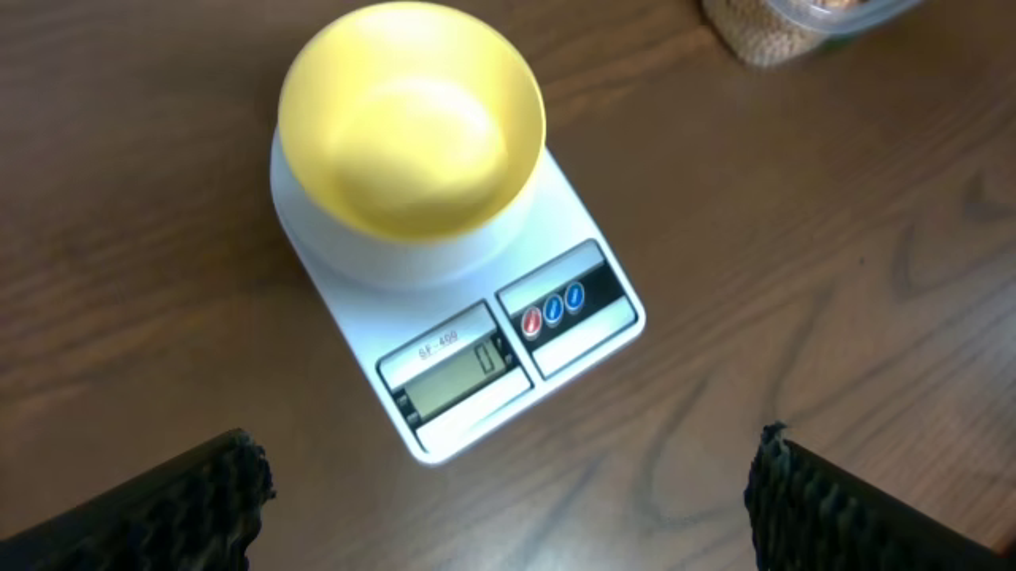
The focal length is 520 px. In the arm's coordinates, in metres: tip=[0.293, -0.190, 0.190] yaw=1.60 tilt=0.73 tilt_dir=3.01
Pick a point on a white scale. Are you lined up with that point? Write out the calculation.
White scale: pixel (357, 278)
Where the gripper would land, going straight down: (460, 439)
Offset right in the image ≈ -0.055 m
Offset up in the image ≈ 0.079 m
Image right, in the arm's axes = (cos(yaw), sin(yaw)) = (cos(1.60), sin(1.60)) = (-0.029, 1.000)
Image up, in the arm's axes = (-sin(yaw), cos(yaw)) = (-1.000, -0.029)
Move = offset right × image right + offset up × image up = -0.055 × (-0.029, 1.000) + 0.079 × (-1.000, -0.029) = (-0.077, -0.057) m
Target = tip + move = (0.293, -0.190) + (-0.077, -0.057) = (0.216, -0.247) m
Distance to move = √((-0.077)² + (-0.057)²) = 0.096 m
Lined up (within 0.02 m)? 0.096 ≥ 0.02, so no
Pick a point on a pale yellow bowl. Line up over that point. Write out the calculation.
Pale yellow bowl: pixel (415, 118)
Where the gripper would land, going straight down: (460, 439)
Offset right in the image ≈ -0.030 m
Offset up in the image ≈ 0.166 m
Image right, in the arm's axes = (cos(yaw), sin(yaw)) = (cos(1.60), sin(1.60)) = (-0.029, 1.000)
Image up, in the arm's axes = (-sin(yaw), cos(yaw)) = (-1.000, -0.029)
Move = offset right × image right + offset up × image up = -0.030 × (-0.029, 1.000) + 0.166 × (-1.000, -0.029) = (-0.165, -0.035) m
Target = tip + move = (0.293, -0.190) + (-0.165, -0.035) = (0.128, -0.225) m
Distance to move = √((-0.165)² + (-0.035)²) = 0.169 m
Lined up before the move (within 0.02 m)? 0.169 ≥ 0.02, so no
